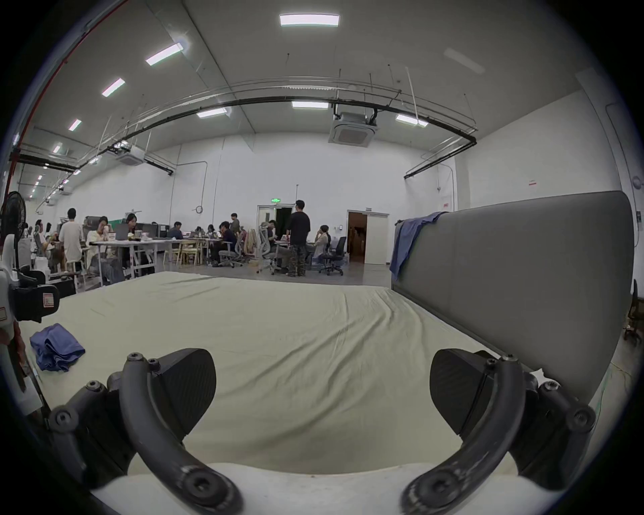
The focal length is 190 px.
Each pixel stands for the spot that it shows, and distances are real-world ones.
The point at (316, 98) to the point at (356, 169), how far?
432 cm.

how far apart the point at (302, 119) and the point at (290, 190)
284 cm.

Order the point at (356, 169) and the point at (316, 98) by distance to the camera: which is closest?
The point at (316, 98).

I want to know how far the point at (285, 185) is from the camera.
706 cm.

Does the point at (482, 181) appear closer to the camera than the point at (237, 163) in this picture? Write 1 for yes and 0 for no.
1

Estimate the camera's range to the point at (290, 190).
709 cm.

